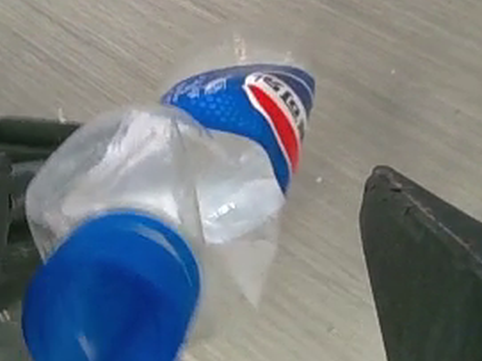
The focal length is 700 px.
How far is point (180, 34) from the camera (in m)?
0.479
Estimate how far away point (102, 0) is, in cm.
51.2
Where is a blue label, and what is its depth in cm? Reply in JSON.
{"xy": [249, 114], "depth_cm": 20.6}
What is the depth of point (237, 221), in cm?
17.9
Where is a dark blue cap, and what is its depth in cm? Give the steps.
Position in the image: (112, 304)
Edge pixels: (45, 260), (179, 349)
Apparent size = √((179 - 45)² + (349 - 260)²) = 161 px
Physical size ≈ 2.9 cm
Depth = focal length × physical size / apparent size = 700 × 2.9 / 161 = 12.6 cm
